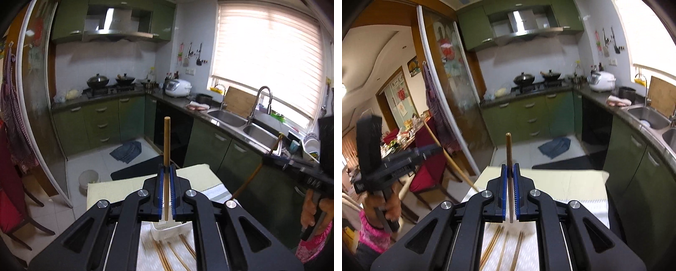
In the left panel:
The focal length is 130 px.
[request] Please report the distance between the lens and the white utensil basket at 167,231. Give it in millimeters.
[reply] Around 248 millimeters.
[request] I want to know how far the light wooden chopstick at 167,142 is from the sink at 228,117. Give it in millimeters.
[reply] Around 1224 millimeters.
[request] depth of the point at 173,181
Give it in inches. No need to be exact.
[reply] Around 4 inches.
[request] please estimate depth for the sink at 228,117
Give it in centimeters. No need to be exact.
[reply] Around 116 centimeters.
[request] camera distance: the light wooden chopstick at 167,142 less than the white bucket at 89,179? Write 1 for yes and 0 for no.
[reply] 1
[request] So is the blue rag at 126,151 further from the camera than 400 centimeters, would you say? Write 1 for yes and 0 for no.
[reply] 0
